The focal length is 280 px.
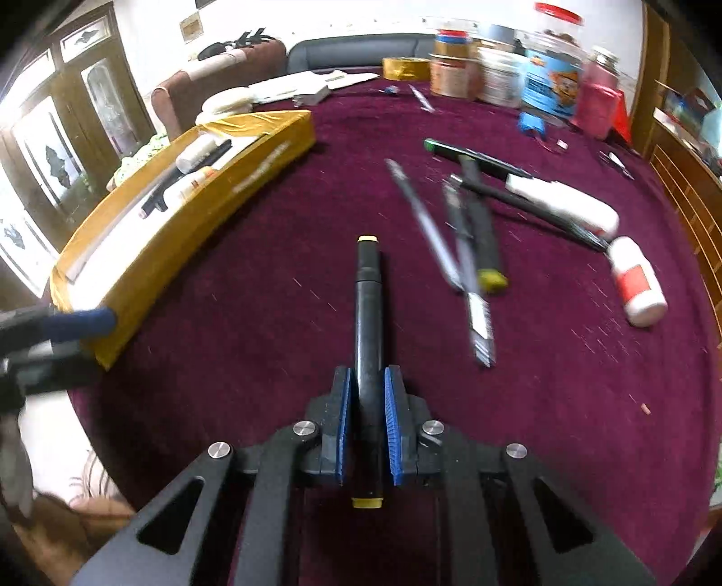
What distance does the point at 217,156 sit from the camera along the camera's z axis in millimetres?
290

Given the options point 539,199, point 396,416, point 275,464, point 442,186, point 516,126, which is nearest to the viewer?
point 275,464

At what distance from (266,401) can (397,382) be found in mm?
69

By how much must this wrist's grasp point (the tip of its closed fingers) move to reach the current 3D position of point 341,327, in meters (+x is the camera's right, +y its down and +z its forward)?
(-0.012, -0.025, 0.019)

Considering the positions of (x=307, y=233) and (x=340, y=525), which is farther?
(x=307, y=233)

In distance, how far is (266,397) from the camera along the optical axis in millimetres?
130

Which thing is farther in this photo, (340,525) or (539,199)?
(539,199)

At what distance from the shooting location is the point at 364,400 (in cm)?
11.4

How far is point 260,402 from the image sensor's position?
12.9 cm

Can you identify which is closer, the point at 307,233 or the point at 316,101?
the point at 307,233

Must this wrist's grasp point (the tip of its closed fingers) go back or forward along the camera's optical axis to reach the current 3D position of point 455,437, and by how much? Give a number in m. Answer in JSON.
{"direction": "back", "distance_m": 0.054}

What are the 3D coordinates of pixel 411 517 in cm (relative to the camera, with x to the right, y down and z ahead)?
(2.1, 9.3, 9.4)

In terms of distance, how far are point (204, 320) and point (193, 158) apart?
0.253 meters

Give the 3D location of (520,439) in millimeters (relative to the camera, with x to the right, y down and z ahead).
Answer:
(76, 65, 106)

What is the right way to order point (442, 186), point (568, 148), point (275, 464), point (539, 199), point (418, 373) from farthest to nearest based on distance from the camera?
point (568, 148)
point (442, 186)
point (539, 199)
point (418, 373)
point (275, 464)

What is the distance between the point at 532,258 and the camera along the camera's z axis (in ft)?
0.532

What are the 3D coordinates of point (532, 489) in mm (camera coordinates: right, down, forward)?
(44, 49, 50)

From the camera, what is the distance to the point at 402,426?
3.31 inches

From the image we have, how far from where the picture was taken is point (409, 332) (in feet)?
0.470

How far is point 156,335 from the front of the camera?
0.155m

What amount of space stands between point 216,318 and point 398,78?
59.1cm

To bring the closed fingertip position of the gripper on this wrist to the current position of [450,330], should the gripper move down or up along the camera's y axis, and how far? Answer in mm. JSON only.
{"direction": "up", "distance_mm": 23}

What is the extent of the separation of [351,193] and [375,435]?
181 millimetres

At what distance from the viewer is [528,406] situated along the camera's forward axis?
0.375 feet

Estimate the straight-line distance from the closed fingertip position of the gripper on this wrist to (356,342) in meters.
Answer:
0.019

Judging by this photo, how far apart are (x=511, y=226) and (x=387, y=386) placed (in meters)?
0.153

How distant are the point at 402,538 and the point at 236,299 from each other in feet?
0.538
